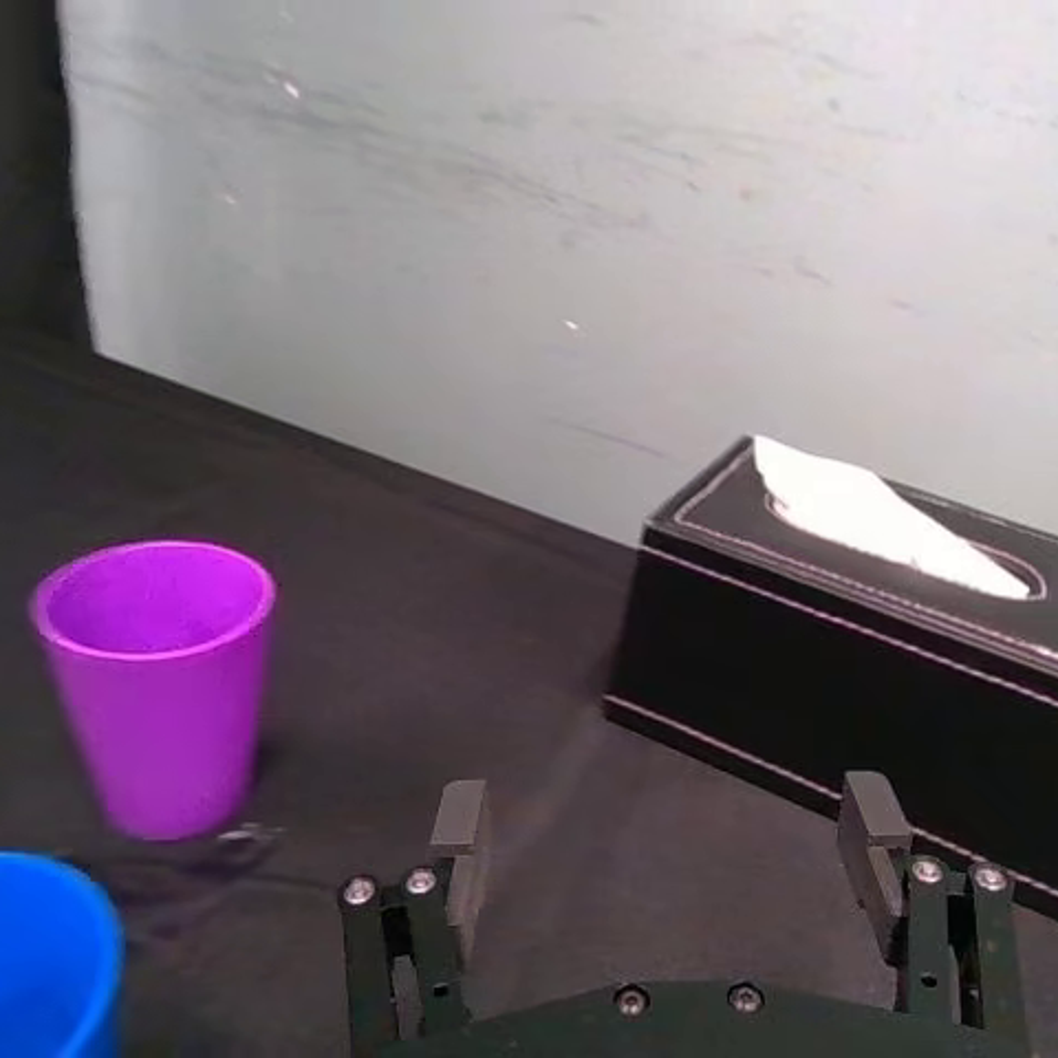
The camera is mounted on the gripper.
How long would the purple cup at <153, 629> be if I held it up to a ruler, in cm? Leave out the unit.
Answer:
9.5
